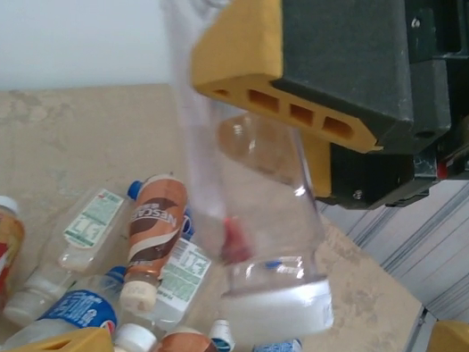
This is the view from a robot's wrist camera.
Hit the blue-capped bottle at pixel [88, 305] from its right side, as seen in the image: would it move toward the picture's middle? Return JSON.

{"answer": "no"}

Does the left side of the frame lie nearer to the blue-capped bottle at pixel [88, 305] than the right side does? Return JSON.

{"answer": "yes"}

